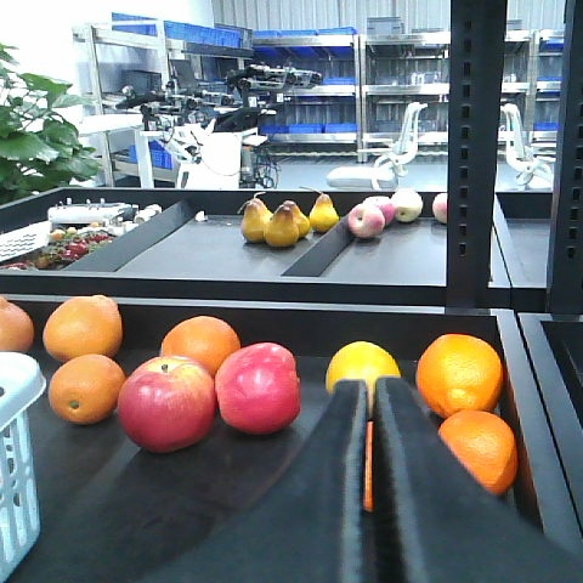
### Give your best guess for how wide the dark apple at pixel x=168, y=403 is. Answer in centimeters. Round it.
9 centimeters.

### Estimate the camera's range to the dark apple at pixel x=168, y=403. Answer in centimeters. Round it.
58 centimeters.

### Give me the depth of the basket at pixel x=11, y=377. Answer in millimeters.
464 millimeters.

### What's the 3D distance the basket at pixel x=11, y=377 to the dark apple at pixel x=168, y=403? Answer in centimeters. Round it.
15 centimeters.

